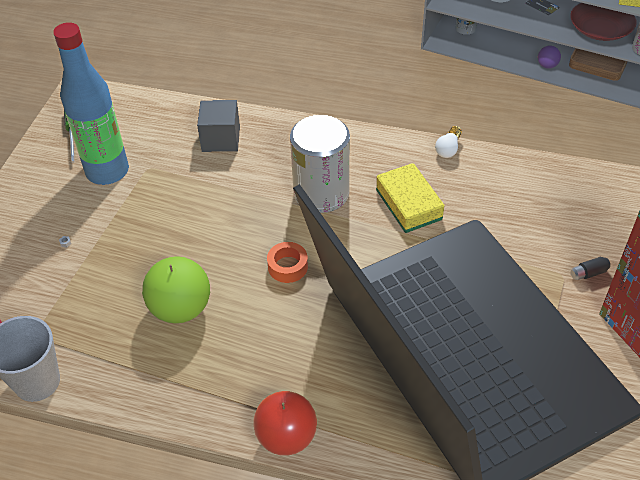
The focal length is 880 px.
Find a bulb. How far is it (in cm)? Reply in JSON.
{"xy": [448, 143], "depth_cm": 118.0}
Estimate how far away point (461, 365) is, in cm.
97.4
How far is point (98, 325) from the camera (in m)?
1.033
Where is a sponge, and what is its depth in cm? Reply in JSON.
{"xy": [409, 197], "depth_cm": 111.8}
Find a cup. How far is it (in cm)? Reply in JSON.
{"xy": [24, 351], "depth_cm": 98.1}
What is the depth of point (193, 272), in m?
0.997
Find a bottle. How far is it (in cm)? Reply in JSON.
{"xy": [89, 111], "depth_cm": 108.4}
